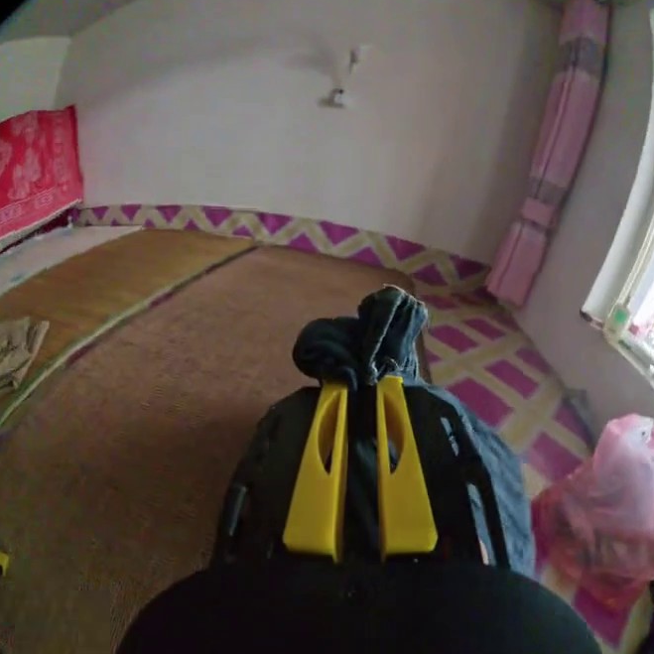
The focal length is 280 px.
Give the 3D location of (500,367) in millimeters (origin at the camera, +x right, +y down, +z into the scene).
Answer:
(583, 122, 819)

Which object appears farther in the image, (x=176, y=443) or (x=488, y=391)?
(x=488, y=391)

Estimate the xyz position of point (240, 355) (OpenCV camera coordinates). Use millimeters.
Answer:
(-209, 65, 663)

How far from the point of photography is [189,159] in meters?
1.582

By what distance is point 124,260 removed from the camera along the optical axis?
1122 millimetres

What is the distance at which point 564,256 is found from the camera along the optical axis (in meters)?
0.973

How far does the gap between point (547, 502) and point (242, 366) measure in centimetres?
74.1

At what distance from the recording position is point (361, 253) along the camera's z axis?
1604 mm

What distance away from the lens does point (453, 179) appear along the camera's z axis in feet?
4.536

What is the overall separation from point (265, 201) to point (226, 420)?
1.482m

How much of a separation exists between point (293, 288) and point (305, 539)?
3.444 ft

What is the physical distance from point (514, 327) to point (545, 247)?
18.05 inches

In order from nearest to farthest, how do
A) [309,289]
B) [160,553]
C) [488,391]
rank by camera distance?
[160,553] → [488,391] → [309,289]

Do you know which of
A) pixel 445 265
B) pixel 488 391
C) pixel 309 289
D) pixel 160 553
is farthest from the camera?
pixel 445 265

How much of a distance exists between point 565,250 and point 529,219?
0.248 m

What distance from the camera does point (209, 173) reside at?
5.267 ft

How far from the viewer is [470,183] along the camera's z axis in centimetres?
136.4

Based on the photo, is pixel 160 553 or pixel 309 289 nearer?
pixel 160 553

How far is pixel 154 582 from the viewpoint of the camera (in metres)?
0.225

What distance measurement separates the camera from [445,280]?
1.569 m

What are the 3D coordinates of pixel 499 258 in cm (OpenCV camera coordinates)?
(90.1, -39.9, 130.5)

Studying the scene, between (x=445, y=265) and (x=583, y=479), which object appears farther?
(x=445, y=265)

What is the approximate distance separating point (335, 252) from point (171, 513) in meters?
1.503
